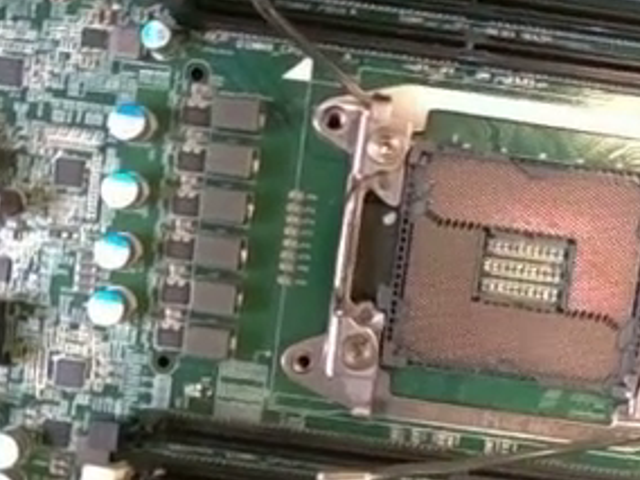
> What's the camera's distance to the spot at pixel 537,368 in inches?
7.9 inches
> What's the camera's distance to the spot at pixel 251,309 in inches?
8.2 inches
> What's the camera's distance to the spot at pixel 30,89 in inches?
8.3 inches
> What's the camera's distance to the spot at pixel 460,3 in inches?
7.9 inches
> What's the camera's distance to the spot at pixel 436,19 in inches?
8.1 inches
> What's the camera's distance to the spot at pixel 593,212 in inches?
7.9 inches
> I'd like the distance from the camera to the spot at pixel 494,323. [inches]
7.9 inches
